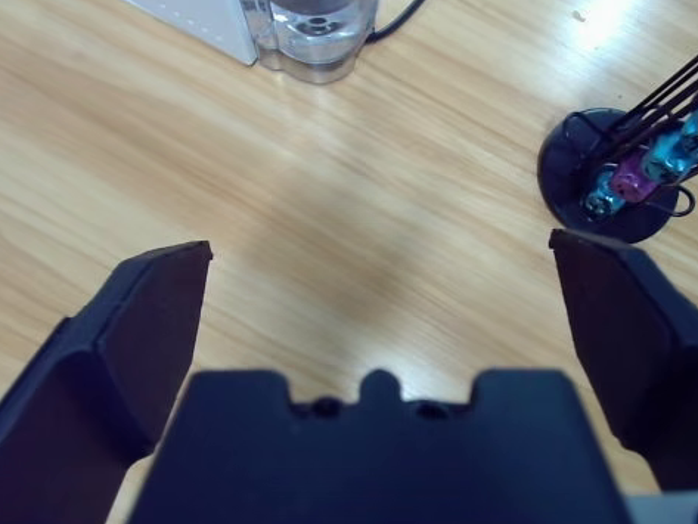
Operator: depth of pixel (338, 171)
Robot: Its depth is about 33.2 centimetres.
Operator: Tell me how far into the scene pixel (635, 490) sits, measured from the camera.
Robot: Maybe 29.2 centimetres.
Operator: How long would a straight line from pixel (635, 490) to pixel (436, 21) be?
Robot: It's about 38.6 centimetres.
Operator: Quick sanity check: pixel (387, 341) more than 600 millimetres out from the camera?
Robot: no
